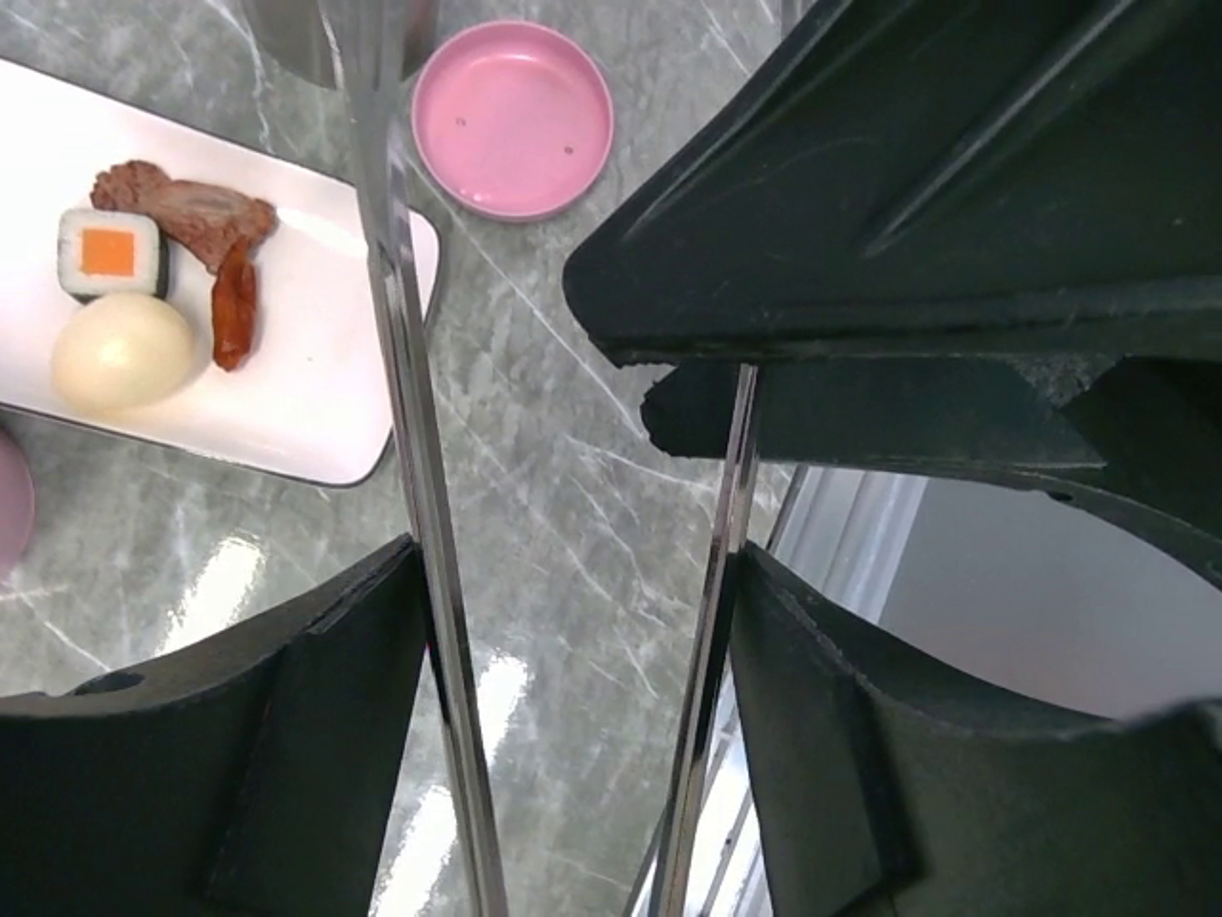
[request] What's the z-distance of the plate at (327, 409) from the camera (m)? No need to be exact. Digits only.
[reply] 0.38
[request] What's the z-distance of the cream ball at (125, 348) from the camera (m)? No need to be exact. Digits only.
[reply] 0.33
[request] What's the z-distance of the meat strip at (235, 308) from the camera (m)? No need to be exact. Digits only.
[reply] 0.36
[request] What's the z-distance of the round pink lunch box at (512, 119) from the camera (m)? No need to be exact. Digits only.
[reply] 0.44
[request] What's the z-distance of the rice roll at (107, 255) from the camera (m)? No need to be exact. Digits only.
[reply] 0.34
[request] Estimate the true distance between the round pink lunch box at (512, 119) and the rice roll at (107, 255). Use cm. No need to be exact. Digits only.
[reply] 23
